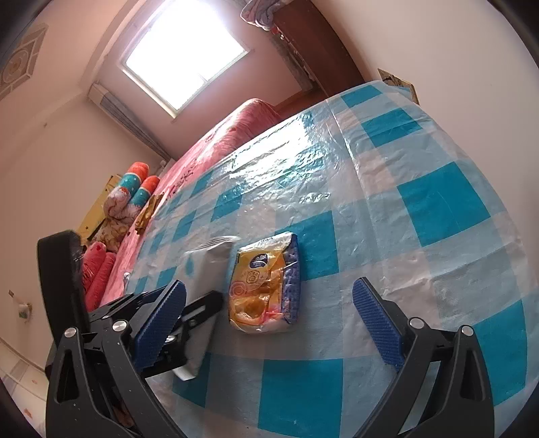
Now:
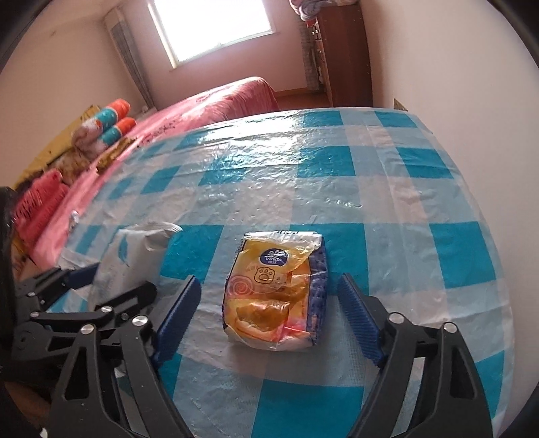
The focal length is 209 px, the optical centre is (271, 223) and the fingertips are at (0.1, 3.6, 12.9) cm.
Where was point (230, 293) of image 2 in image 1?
[231, 296]
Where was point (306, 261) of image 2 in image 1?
[281, 257]
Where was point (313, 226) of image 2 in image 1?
[291, 227]
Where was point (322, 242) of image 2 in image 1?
[292, 238]
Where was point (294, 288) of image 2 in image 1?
[272, 281]
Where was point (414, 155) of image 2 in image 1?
[379, 123]
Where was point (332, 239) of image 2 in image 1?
[306, 232]
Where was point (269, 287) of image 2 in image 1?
[256, 285]
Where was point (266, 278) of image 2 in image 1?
[253, 279]
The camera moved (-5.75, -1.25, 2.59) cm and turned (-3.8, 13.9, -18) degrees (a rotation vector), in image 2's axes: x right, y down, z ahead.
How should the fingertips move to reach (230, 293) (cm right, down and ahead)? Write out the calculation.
Same point in image 1: (231, 296)
Lens distortion: small
Without the rotation = (231, 296) rotated by (3.8, -13.9, 18) degrees = (156, 262)
Disparity in x = 156 - 230 = -74 px
Pixels from centre = 156 - 271 = -115 px
Depth = (focal length * move right - pixels from centre * move ahead) / disparity = (209 * (-5.75) - (-115) * 2.59) / (-74) = (-1201.75 - (-297.85)) / (-74) = -903.9 / (-74) = 12.2 cm
Right of the camera ~ -2.5 cm
Down from the camera ~ 4.4 cm
From the fingertips = (right, down, depth) - fingertips = (-2.5, 4.4, 12.2) - (0.1, 3.6, 12.9) = (-2.6, 0.8, -0.7) cm
Between the fingers? maybe
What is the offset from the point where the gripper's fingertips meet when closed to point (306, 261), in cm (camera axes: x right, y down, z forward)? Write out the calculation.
Same point in image 1: (281, 257)
Lens distortion: small
Without the rotation = (281, 257) rotated by (3.8, -13.9, 18) degrees = (222, 237)
Disparity in x = 222 - 306 = -84 px
Pixels from centre = 222 - 271 = -49 px
Depth = (focal length * move right - pixels from centre * move ahead) / disparity = (209 * (-5.75) - (-49) * 2.59) / (-84) = (-1201.75 - (-126.91)) / (-84) = -1074.84 / (-84) = 12.8 cm
Right of the camera = (x - centre x) * depth / focal length = (306 - 271) * 12.8 / 209 = 2.1 cm
Down from the camera = (y - centre y) * depth / focal length = (261 - 223) * 12.8 / 209 = 2.3 cm
From the fingertips = (right, down, depth) - fingertips = (2.1, 2.3, 12.8) - (0.1, 3.6, 12.9) = (2.0, -1.3, -0.1) cm
Between the fingers? maybe
